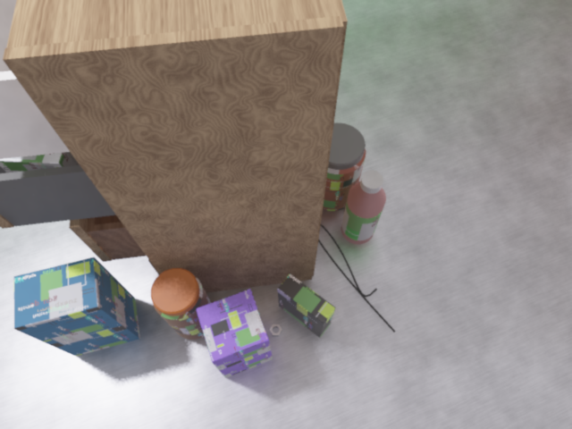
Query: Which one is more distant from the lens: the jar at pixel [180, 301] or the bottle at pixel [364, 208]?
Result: the bottle
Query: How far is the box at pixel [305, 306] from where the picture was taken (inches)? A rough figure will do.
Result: around 24in
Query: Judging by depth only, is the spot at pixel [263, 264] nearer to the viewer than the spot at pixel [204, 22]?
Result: no
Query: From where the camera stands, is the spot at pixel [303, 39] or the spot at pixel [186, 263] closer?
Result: the spot at pixel [303, 39]
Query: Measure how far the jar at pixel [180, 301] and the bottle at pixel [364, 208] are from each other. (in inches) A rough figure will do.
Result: around 11in
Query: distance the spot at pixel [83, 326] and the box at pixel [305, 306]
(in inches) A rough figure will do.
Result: around 11in
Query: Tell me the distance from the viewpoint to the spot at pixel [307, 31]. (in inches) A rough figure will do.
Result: around 12in
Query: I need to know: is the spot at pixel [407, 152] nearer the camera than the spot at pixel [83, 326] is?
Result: no
